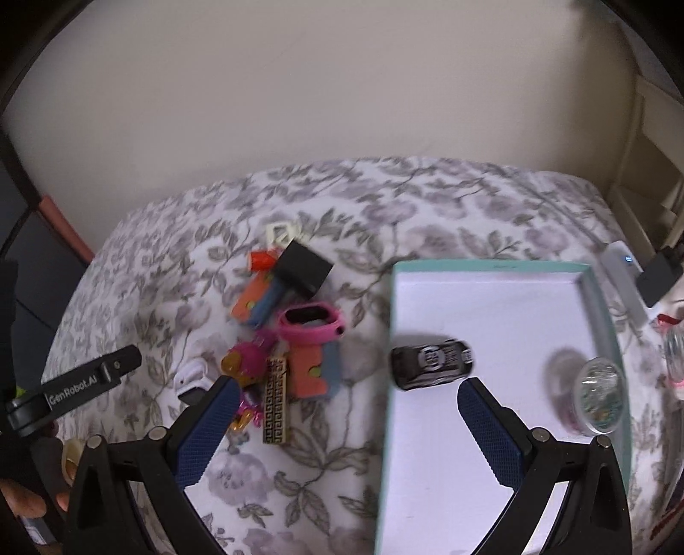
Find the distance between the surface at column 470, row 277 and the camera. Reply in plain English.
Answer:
That's 23.9 cm.
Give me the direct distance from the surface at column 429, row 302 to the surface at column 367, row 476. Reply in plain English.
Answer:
About 16.4 cm.
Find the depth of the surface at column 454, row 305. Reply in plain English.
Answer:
I'd estimate 23.4 cm.
